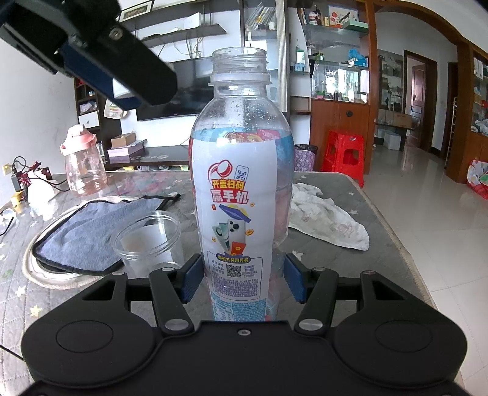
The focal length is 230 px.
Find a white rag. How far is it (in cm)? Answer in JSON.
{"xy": [316, 216], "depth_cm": 38.3}
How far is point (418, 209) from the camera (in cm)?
167.9
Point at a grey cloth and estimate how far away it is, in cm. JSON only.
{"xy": [78, 246], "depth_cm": 33.0}
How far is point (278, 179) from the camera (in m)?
0.10
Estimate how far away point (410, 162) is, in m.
2.88
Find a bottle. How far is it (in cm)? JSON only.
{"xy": [241, 140], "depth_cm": 8.6}
